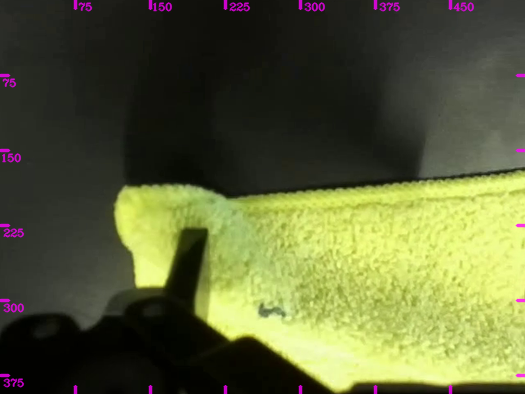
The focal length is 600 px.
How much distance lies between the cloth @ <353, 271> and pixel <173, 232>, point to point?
about 5.9 cm
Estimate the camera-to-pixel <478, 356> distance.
about 20.1 cm
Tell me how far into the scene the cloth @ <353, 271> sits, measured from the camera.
about 19.0 cm
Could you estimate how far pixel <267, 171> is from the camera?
about 18.1 cm
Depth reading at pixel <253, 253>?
about 18.2 cm
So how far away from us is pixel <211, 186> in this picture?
about 18.0 cm
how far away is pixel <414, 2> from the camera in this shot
about 16.6 cm
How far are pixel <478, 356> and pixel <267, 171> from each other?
about 9.4 cm
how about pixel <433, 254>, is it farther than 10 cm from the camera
yes
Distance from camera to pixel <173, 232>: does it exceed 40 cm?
no
